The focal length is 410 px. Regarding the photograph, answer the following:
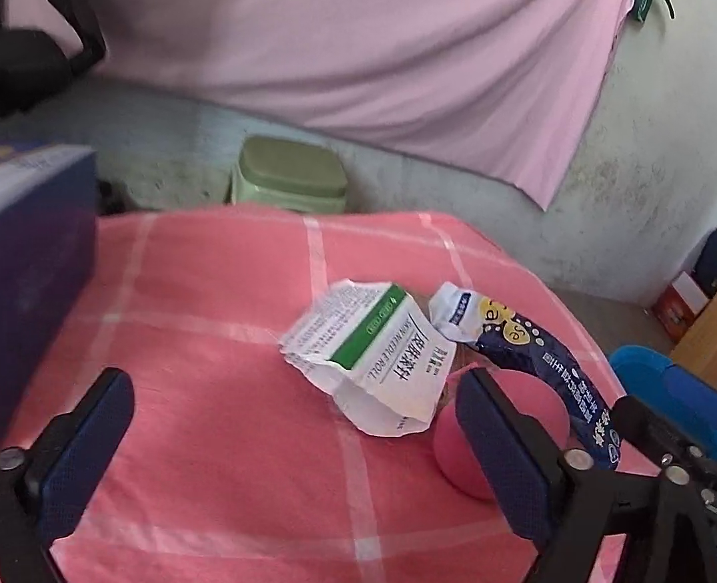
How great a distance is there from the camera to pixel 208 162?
0.975m

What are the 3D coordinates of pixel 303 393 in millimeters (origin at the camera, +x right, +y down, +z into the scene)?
(-22, 43, 169)

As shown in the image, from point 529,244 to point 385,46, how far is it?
85.9cm

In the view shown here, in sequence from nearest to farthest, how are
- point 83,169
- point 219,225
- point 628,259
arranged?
1. point 83,169
2. point 219,225
3. point 628,259

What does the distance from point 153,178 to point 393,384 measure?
3.397 feet

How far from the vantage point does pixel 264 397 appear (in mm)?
159

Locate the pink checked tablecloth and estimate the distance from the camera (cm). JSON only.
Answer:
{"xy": [223, 476], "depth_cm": 12.6}

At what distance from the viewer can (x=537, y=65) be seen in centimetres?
89.8

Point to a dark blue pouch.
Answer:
(549, 376)

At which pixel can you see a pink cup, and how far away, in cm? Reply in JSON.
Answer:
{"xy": [457, 451], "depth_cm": 15.1}

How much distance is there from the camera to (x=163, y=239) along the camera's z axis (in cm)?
21.8

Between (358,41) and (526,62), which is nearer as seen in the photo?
(358,41)

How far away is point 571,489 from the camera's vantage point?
63mm

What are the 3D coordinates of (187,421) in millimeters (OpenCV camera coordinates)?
(-61, 49, 136)

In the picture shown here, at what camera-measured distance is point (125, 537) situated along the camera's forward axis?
0.310 feet

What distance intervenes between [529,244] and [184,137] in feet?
3.821

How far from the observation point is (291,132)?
3.121 ft

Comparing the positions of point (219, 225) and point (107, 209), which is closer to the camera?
point (219, 225)

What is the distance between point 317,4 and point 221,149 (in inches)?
17.43

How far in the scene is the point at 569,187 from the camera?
122.7 cm
